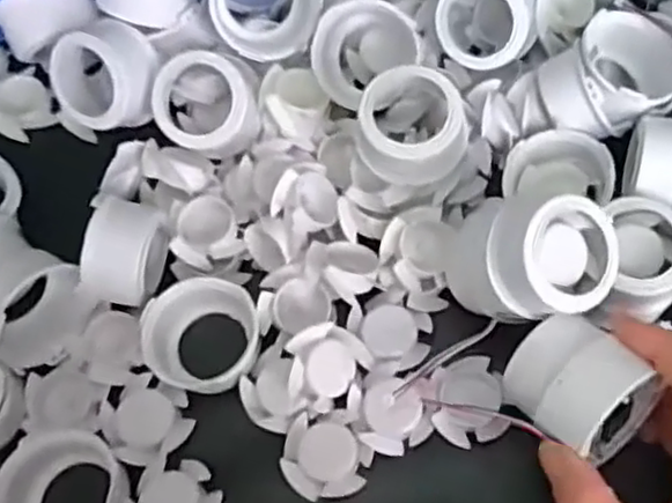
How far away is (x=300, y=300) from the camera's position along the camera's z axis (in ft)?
1.28

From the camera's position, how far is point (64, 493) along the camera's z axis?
376 mm

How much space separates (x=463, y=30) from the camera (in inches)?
16.76

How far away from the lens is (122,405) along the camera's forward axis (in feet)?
1.23

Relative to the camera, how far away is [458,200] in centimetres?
39.0

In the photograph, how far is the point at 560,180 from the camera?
0.38 m

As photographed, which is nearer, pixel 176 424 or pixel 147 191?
pixel 176 424

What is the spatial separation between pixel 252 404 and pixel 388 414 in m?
0.07

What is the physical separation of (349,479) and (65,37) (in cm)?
26.0

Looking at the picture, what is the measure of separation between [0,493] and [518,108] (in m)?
0.30

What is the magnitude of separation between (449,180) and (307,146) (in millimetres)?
77

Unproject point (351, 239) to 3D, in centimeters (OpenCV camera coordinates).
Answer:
(0.8, -0.6, 38.4)

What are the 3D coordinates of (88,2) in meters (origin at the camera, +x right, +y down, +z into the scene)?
(-0.126, -0.128, 0.416)

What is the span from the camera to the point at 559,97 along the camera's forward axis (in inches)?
14.93

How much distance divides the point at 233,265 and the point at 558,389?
17.7 centimetres

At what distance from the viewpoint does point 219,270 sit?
1.307ft

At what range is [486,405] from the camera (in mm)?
353

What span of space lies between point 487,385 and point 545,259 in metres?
0.07

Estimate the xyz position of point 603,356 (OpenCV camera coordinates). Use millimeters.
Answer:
(107, 42, 298)
